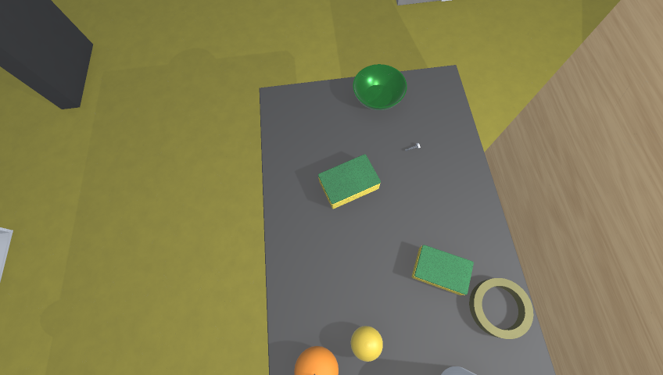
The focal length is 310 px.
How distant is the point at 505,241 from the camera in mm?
639

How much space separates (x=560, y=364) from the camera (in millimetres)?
1022

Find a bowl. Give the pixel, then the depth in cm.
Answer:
(379,87), 78.3 cm

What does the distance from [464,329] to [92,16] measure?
8.203 ft

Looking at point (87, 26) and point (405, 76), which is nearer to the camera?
point (405, 76)

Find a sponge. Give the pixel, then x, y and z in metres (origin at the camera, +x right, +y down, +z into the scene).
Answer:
[442, 269], at (0.210, 0.156, 0.593)

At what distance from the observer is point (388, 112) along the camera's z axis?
29.90 inches

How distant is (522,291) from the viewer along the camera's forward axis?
58.2 centimetres

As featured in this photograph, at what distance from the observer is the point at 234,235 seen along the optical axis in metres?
1.375

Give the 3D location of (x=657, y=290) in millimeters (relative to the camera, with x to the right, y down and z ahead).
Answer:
(705, 222, 679)

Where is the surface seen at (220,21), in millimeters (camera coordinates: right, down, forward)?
(-651, -971, 1837)

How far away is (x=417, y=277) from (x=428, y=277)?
2.0cm

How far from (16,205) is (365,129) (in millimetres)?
1728

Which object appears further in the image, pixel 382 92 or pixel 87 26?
pixel 87 26

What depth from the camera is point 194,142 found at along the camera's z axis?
5.089 feet

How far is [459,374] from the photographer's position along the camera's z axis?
0.508 metres

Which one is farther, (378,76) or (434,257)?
(378,76)

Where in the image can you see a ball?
[367,343]

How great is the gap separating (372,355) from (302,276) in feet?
0.632

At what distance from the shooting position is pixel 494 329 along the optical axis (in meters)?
0.561
